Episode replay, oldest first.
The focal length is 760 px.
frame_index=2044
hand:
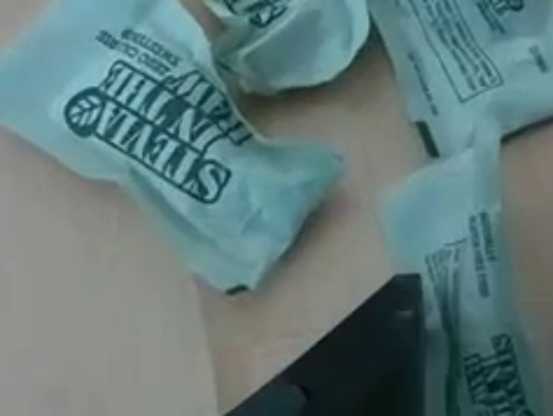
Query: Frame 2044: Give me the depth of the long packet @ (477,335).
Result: About 10.0 cm.
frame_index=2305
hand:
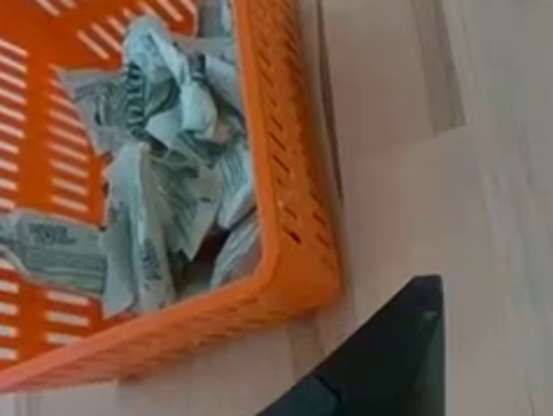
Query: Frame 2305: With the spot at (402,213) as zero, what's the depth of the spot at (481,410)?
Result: About -3.2 cm.
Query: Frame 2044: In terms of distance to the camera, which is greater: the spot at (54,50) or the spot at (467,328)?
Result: The spot at (54,50).
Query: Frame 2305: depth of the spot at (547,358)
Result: About 18.6 cm.
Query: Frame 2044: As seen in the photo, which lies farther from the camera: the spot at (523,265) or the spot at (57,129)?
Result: The spot at (57,129).
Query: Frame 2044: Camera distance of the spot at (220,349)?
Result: About 11.5 cm.
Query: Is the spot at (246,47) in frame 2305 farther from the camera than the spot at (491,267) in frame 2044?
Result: Yes.
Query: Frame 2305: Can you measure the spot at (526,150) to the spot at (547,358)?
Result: About 6.0 cm.
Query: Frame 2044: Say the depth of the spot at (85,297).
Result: About 12.3 cm.
